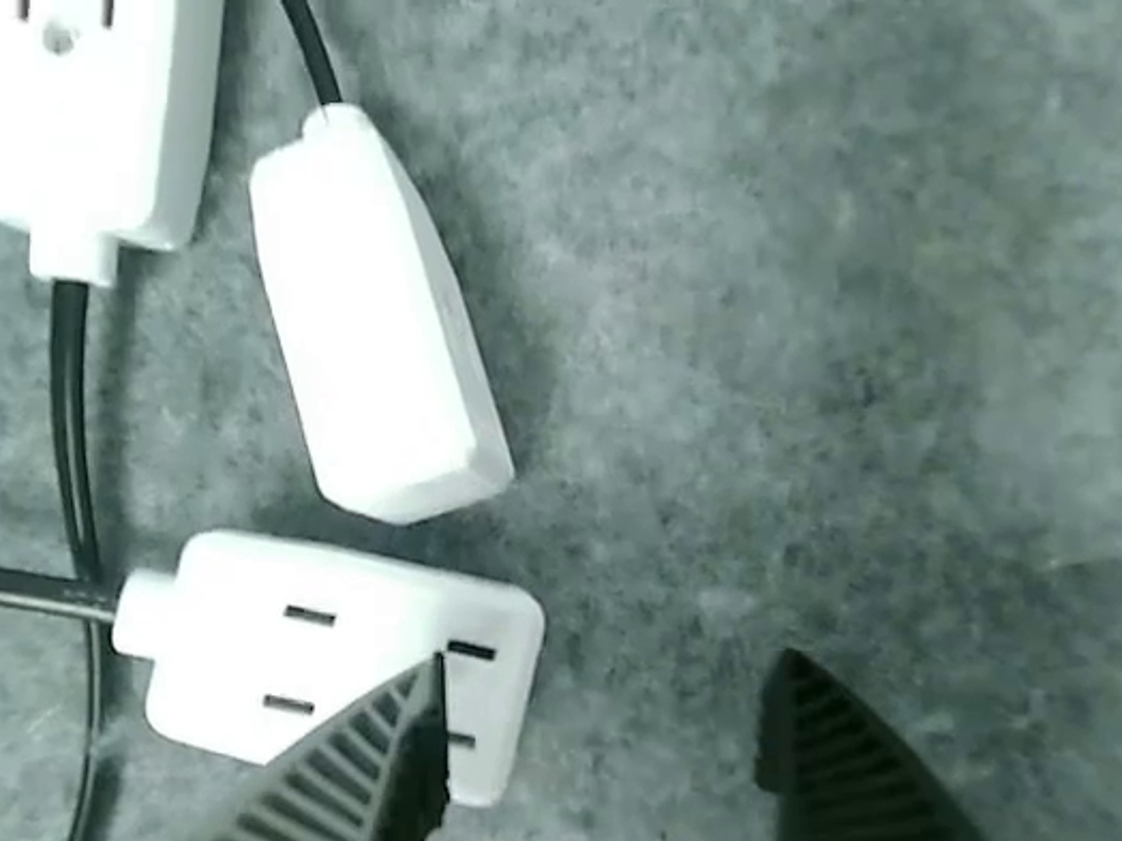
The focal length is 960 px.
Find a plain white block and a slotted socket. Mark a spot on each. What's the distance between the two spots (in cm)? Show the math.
Plain white block: at (375, 322), depth ≈ 12.1 cm
Slotted socket: at (320, 666), depth ≈ 12.8 cm
Gap across the image ≈ 4.5 cm
Depth gap = 12.8 - 12.1 = 0.7 cm
Straight-line distance = sqrt(gap across the image^2 + depth gap^2) = sqrt(4.5^2 + 0.7^2) = 4.6 cm
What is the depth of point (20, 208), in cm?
13.6
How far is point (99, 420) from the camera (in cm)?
15.3
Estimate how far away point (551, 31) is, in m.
0.152
